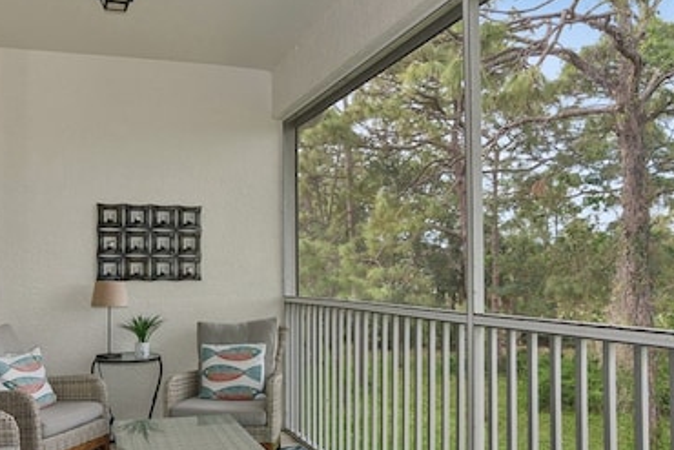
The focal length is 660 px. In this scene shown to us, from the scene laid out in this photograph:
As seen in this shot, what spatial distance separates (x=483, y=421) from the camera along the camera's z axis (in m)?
2.55

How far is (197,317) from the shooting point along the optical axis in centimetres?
483

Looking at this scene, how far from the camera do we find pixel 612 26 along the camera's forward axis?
7.36 ft

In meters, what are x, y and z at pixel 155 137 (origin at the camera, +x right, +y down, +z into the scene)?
(-1.35, -0.64, 4.85)

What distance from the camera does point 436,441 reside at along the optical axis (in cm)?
298

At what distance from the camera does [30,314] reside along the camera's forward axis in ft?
14.6

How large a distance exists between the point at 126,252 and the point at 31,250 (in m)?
0.64

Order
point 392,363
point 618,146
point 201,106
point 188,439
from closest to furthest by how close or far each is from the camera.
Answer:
point 618,146 < point 188,439 < point 392,363 < point 201,106

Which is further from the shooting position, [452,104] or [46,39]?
[46,39]

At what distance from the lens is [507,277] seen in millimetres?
2646

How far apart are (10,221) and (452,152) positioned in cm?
304

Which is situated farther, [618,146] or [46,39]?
[46,39]

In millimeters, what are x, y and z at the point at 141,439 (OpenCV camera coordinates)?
(-811, 889, 2602)

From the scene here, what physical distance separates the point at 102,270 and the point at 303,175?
1646mm

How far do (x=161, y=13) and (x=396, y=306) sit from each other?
7.44ft

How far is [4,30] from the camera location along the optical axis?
4181 millimetres

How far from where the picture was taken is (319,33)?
13.5ft

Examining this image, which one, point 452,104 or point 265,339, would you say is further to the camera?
point 265,339

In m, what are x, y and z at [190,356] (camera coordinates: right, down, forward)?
(-1.10, 0.98, 4.78)

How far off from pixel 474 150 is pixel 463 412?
104 cm

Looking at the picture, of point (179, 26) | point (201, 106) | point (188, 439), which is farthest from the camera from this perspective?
point (201, 106)

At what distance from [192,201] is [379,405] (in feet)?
7.32

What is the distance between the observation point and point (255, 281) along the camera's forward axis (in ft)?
16.3
